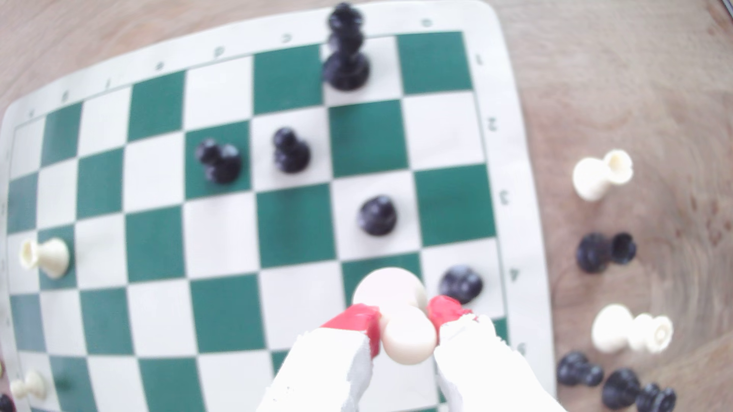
How far back from the lens is the spot at (x=152, y=115), in cm? Answer: 22.3
Please tell me the depth of the spot at (x=222, y=381) as seen from the camera. Give it in cm. Answer: 20.3
How far off is the spot at (x=450, y=166) from whoever took this picture, in cm? Answer: 22.6
How far is the spot at (x=117, y=336) from where the picture was taken, in cm? Answer: 20.2
Order the spot at (x=706, y=156) and the spot at (x=107, y=350) by distance to the camera: which is closest? Answer: spot at (x=107, y=350)
Report the point-to-point distance between the spot at (x=706, y=156) and the spot at (x=107, y=350). Give it in cm. Answer: 38.3
How far is the spot at (x=578, y=344) from me, looking through this camera, in cm? Answer: 21.7
Work out how far the spot at (x=578, y=344) is from the spot at (x=152, y=115). Give it in cm. Answer: 25.7
